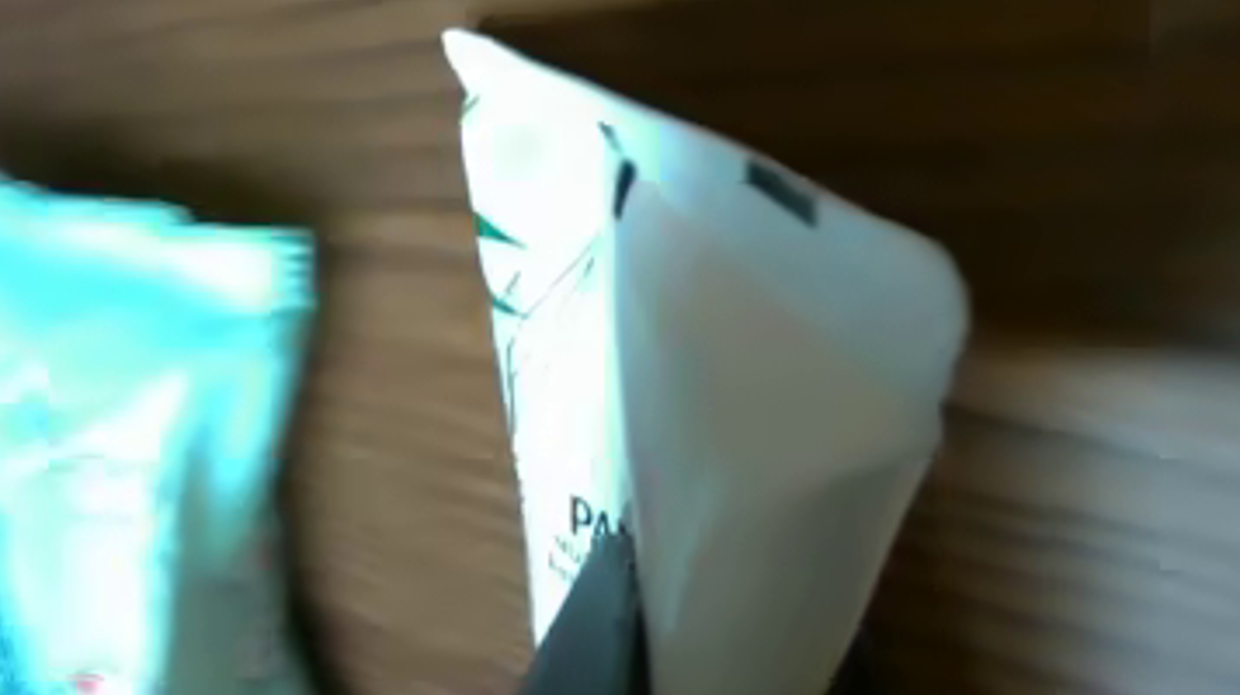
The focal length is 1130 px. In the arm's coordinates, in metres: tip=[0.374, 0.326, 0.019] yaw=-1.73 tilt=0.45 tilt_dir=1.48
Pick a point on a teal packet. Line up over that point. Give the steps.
Teal packet: at (57, 335)
Where the gripper would land: (807, 438)
Error right in the image: about -0.093 m
Error up in the image: about -0.004 m
Image right, in the arm's axes = (cos(yaw), sin(yaw)) = (cos(-1.73), sin(-1.73)) = (-0.159, -0.987)
Image up, in the arm's axes = (-sin(yaw), cos(yaw)) = (0.987, -0.159)
Move = error right * image right + error up * image up = -0.093 * (-0.159, -0.987) + (-0.004) * (0.987, -0.159) = (0.011, 0.092) m
New position = tip + move = (0.374, 0.326) + (0.011, 0.092) = (0.385, 0.418) m
Length of the move = sqrt(0.011^2 + 0.092^2) = 0.093 m
Lined up to begin with (within 0.02 m)? 0.093 >= 0.02, so no
